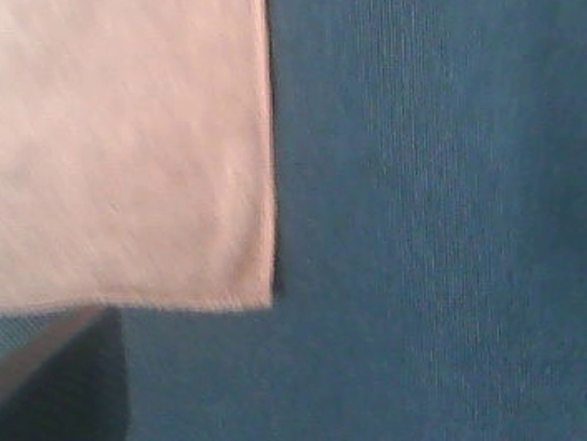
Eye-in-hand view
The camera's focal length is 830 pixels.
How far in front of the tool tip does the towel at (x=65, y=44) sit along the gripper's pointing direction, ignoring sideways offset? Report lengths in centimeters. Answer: To be level with the towel at (x=65, y=44), the gripper must still advance 20.0 cm.
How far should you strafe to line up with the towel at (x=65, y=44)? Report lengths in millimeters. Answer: With respect to the gripper tips, the lateral displacement of the towel at (x=65, y=44) is 123 mm to the left.
